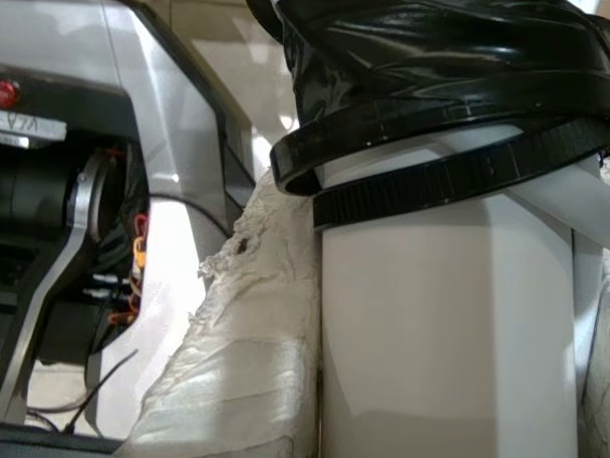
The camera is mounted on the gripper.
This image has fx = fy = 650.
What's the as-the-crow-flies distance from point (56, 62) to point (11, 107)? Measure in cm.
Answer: About 7cm.
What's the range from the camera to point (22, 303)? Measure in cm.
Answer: Estimated at 81cm.
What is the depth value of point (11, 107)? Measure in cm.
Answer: Point (11, 107) sits about 72cm away.
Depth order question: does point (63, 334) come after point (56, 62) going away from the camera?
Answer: yes
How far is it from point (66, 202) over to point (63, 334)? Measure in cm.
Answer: Roughly 19cm in a straight line.
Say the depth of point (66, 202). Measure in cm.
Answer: Maybe 79cm.
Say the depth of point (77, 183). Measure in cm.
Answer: About 78cm.
